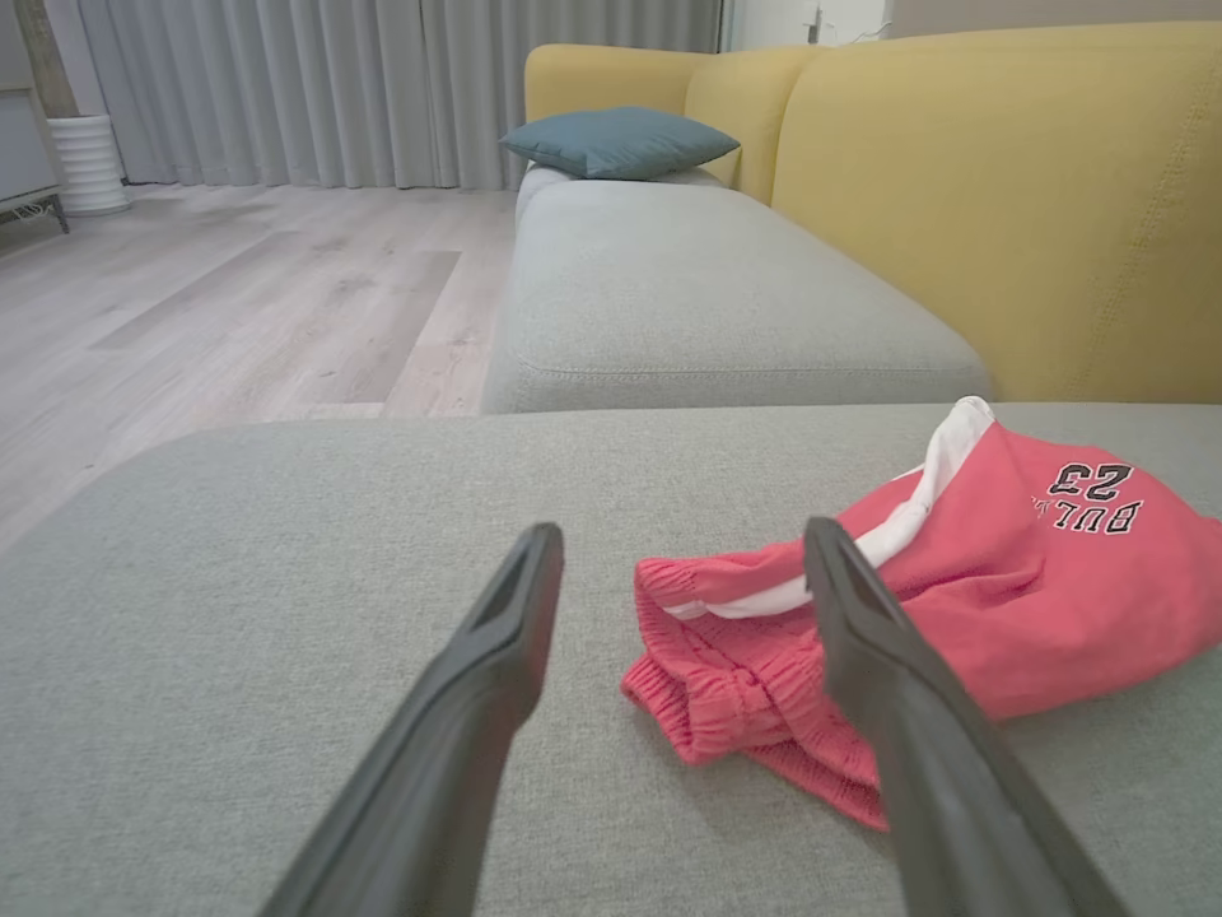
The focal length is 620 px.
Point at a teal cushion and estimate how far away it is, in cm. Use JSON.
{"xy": [625, 142], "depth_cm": 154.5}
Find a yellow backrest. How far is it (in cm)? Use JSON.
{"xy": [1106, 182], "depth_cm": 59.2}
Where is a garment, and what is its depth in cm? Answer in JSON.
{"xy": [1062, 575], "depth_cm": 26.1}
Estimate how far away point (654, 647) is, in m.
0.22
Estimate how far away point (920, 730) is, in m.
0.07
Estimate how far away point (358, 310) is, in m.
1.66
